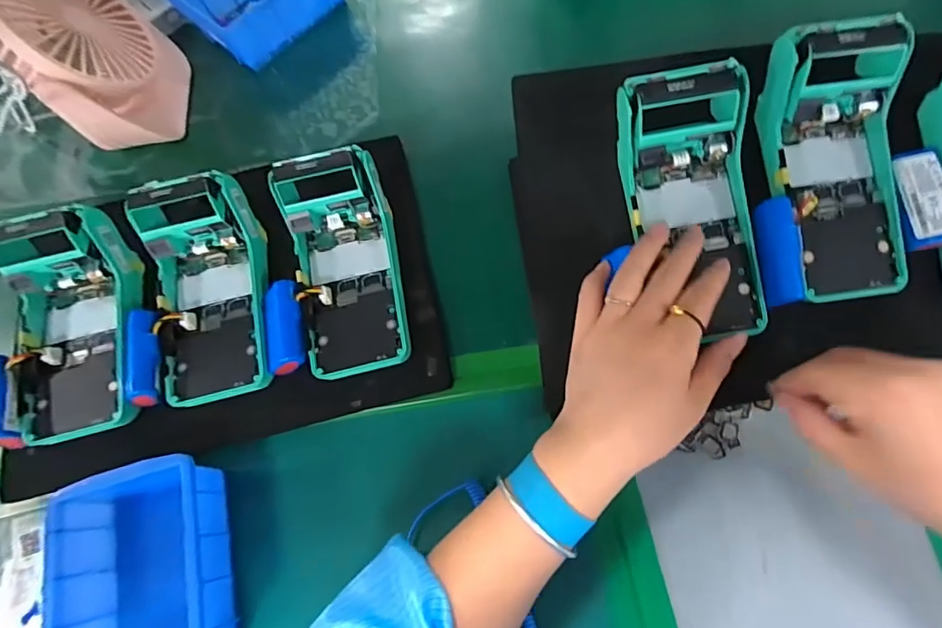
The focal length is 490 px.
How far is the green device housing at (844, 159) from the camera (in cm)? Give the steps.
Opposite edges: (833, 22), (833, 302)
Actual size ≈ 18.8 cm
Size in pixels = 302 - 22 = 280 px
Distance from the camera = focal length × actual size / size in pixels = 490 × 18.8 / 280 = 32.9 cm
